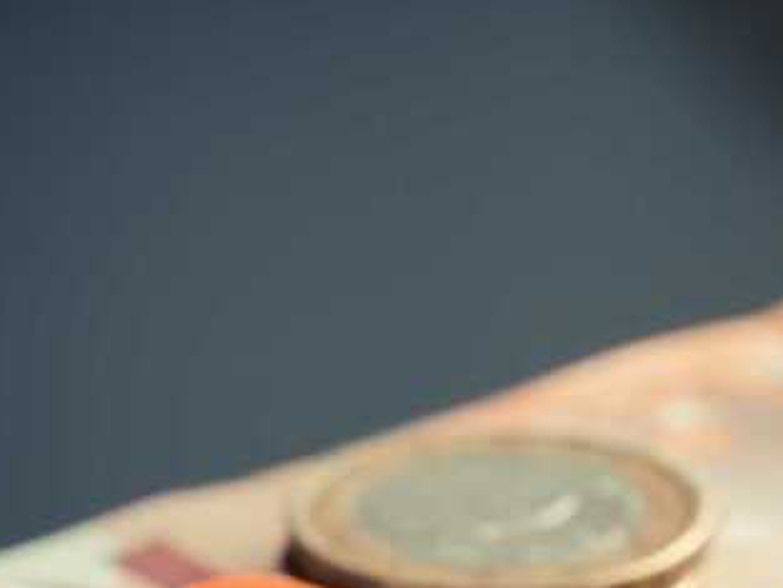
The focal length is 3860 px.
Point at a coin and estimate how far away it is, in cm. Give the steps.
Position in the image: (501, 526)
Endpoints: (296, 521), (711, 531)
Size in pixels = √((711 − 296)² + (531 − 521)²) = 415 px
Physical size ≈ 2.4 cm
Distance = focal length × physical size / size in pixels = 3860 × 2.4 / 415 = 22.3 cm
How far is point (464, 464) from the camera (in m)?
0.229
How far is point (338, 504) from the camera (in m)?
0.222
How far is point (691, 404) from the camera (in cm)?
25.4
